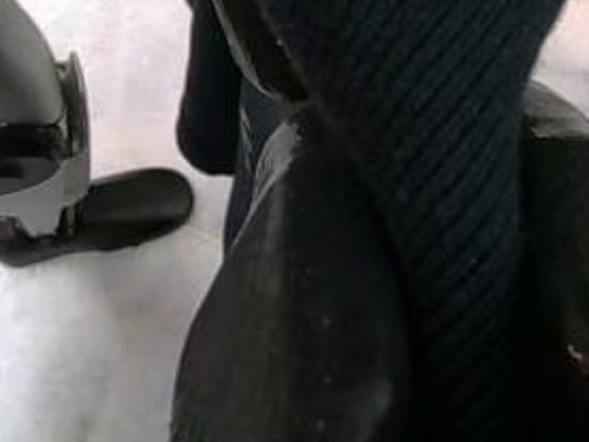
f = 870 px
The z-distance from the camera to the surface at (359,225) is 61 millimetres.
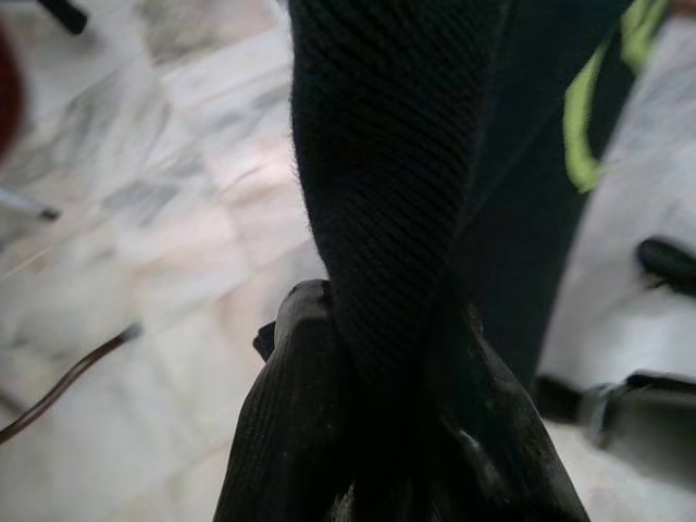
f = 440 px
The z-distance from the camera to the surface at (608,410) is 416 millimetres.
